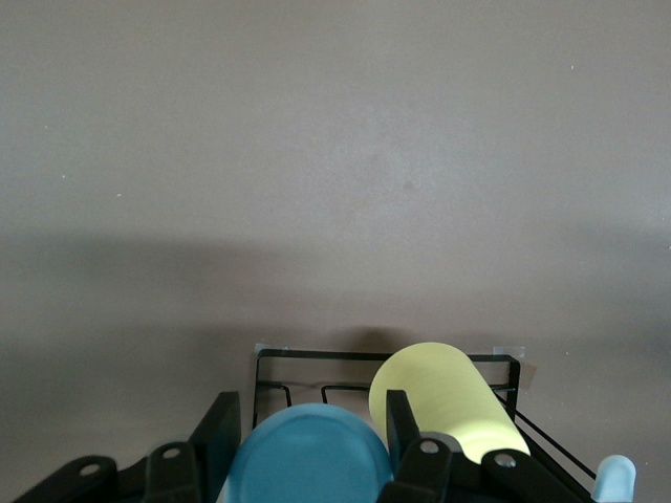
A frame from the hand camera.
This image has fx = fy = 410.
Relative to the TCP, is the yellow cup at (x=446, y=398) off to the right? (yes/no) yes
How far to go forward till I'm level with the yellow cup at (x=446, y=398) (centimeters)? 4.9 cm
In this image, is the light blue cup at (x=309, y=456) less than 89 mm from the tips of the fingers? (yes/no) yes
